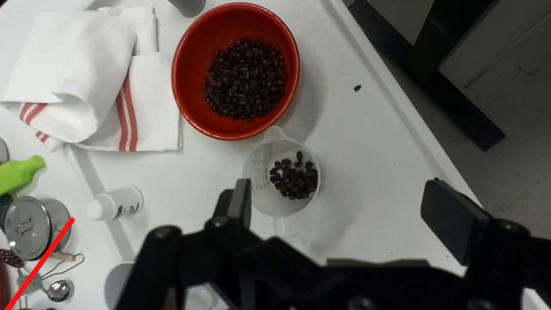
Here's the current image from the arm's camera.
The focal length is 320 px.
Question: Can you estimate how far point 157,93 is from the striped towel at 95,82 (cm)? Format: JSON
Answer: {"value_cm": 7.7}

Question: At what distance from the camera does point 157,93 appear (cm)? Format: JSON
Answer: {"value_cm": 44.8}

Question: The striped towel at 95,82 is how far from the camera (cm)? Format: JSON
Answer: {"value_cm": 40.3}

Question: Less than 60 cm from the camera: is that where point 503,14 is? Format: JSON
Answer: {"value": false}

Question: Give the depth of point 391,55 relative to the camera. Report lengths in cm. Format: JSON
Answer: {"value_cm": 103.3}

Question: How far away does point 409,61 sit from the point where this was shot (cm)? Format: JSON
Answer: {"value_cm": 96.0}

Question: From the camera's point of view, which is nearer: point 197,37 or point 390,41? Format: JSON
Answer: {"value": "point 197,37"}

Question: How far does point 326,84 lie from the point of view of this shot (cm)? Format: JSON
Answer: {"value_cm": 39.9}

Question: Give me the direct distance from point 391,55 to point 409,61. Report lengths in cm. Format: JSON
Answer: {"value_cm": 8.9}

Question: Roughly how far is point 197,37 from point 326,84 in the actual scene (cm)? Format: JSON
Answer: {"value_cm": 17.4}

